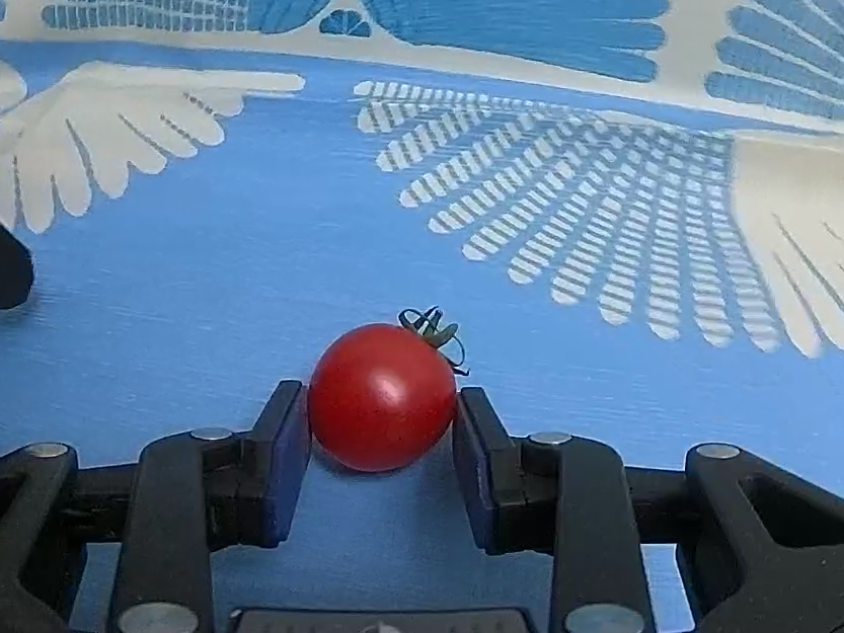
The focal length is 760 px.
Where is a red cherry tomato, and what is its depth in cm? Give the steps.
Location: (383, 396)
Edge pixels: (373, 324), (401, 468)
Apparent size = √((401 - 373)² + (468 - 324)²) = 147 px
Actual size ≈ 2.8 cm
Depth = focal length × actual size / apparent size = 760 × 2.8 / 147 = 14.5 cm
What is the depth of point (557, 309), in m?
0.207
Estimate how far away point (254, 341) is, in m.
0.198
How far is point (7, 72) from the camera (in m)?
0.329
